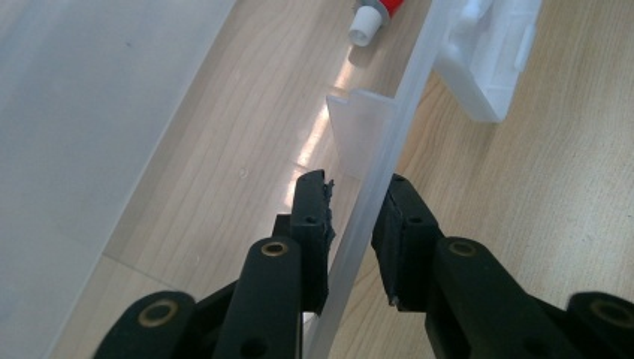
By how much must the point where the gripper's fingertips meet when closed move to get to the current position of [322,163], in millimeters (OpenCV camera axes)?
(-7, -16, 67)

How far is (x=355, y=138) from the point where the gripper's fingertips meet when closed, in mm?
35

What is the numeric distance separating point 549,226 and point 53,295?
26.9 centimetres

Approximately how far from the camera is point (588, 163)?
165 millimetres

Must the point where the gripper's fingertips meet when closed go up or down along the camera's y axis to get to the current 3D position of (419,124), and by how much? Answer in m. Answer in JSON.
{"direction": "up", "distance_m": 0.038}

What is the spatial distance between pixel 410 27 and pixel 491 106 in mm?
100

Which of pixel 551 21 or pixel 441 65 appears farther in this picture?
pixel 551 21

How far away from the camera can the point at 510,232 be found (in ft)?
0.533

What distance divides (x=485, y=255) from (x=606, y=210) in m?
0.141

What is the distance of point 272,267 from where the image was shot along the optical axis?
67mm

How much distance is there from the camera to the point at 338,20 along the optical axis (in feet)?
0.649

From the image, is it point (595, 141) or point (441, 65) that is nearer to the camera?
point (441, 65)

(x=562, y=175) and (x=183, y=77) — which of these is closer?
(x=562, y=175)

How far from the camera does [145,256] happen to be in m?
0.180

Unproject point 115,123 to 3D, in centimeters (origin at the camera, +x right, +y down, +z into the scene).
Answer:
(-12.5, -3.5, 20.1)

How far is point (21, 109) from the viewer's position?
8.27 inches

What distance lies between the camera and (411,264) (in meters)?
0.077

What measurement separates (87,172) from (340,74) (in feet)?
0.537

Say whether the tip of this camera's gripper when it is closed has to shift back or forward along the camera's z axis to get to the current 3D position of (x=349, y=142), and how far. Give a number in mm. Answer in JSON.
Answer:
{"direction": "forward", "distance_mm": 36}

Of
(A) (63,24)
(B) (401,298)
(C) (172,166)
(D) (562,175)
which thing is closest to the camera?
(B) (401,298)

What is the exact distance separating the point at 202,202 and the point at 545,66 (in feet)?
0.671

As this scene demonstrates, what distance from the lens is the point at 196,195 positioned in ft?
0.607

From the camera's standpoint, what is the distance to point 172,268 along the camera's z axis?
0.177m

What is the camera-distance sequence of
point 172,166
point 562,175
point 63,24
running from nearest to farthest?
point 562,175 < point 172,166 < point 63,24

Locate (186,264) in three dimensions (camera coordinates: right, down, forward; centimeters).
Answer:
(-7.2, 4.6, 17.7)

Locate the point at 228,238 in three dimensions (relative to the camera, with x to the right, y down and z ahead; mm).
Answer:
(-49, 32, 178)

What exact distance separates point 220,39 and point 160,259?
0.138 metres
